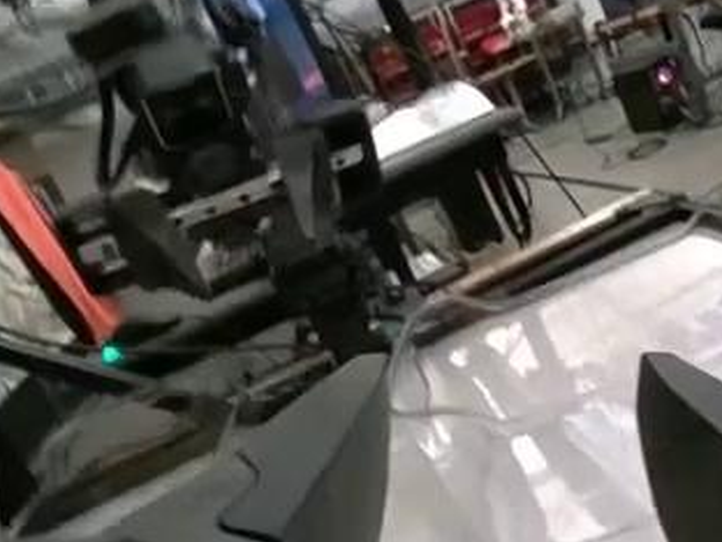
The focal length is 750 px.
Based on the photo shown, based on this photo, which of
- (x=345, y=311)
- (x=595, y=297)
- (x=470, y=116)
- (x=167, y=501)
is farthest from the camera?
(x=470, y=116)

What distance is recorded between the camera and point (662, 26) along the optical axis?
4767 mm

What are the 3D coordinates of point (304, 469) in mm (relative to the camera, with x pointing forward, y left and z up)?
(72, 5, -19)

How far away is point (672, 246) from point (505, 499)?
1.362 ft

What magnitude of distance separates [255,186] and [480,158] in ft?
2.41

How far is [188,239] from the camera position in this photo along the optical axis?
415 mm

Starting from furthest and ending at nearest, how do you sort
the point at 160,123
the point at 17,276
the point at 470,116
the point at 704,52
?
the point at 704,52
the point at 17,276
the point at 470,116
the point at 160,123

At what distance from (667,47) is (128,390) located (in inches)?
183.07

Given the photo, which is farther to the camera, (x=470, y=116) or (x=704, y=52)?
(x=704, y=52)

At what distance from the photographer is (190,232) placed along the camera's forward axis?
0.43 m

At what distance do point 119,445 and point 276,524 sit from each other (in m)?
0.83

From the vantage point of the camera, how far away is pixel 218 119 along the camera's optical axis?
0.44 meters

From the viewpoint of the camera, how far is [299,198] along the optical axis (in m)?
0.41

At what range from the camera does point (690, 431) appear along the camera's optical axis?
8.3cm

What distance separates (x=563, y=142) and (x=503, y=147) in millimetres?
4325

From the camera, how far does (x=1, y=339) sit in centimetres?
73.1

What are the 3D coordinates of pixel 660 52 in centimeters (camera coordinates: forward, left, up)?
(457.4, -190.4, 139.0)

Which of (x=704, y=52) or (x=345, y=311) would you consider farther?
(x=704, y=52)

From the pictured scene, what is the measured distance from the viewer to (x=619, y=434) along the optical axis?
353mm

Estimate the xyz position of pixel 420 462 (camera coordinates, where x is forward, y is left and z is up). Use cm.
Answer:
(53.9, -4.3, -13.7)

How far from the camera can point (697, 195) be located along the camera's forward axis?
742 millimetres

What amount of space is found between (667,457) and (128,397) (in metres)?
0.71

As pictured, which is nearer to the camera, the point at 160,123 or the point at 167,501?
the point at 167,501
